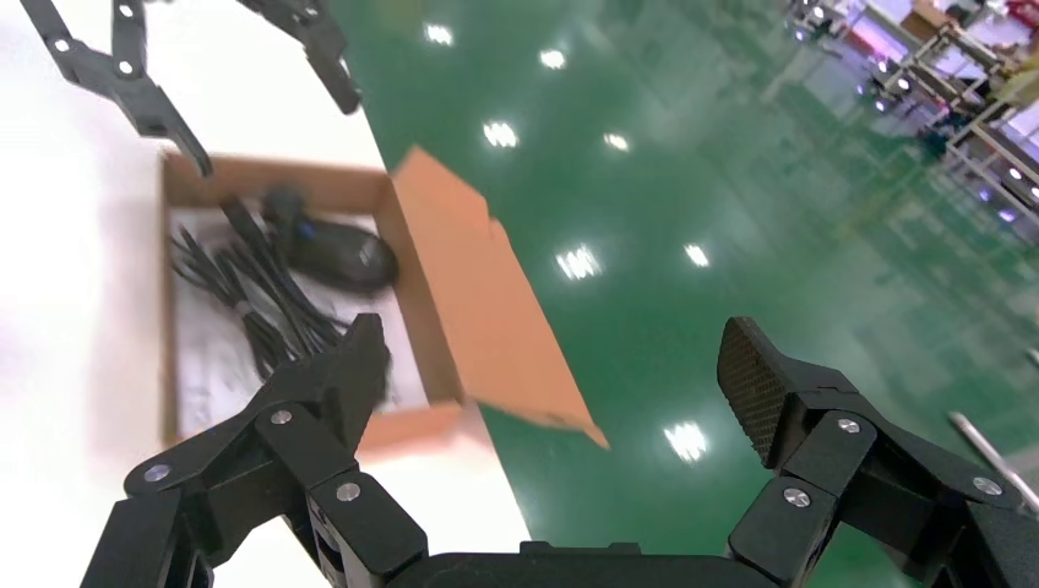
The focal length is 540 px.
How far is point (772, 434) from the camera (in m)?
0.122
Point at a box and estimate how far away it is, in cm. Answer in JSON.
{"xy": [488, 355], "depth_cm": 42.2}
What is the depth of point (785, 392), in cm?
11.5
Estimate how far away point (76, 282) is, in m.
0.355
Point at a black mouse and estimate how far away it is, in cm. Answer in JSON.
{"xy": [333, 251], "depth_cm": 42.3}
